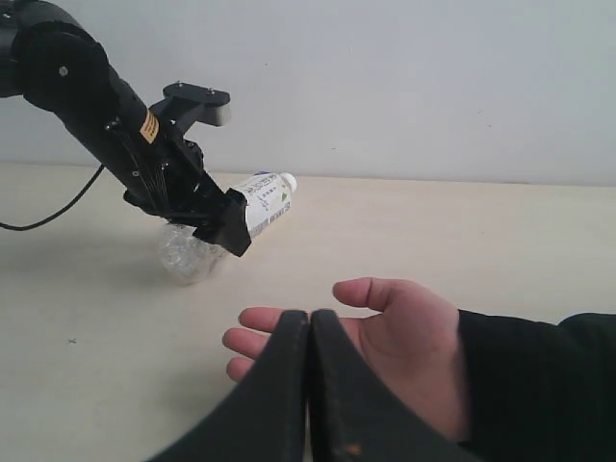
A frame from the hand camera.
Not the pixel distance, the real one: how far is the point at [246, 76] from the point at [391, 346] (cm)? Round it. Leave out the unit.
48
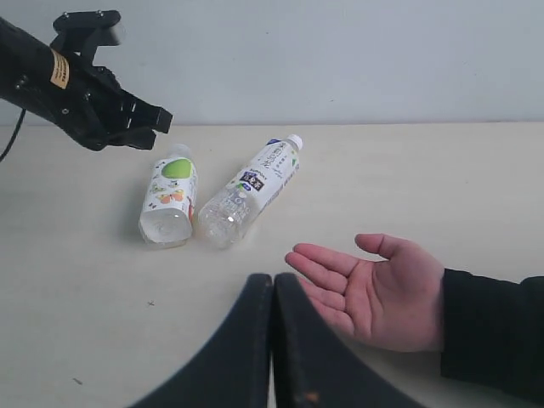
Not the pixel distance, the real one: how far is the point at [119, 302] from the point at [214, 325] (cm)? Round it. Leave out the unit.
13
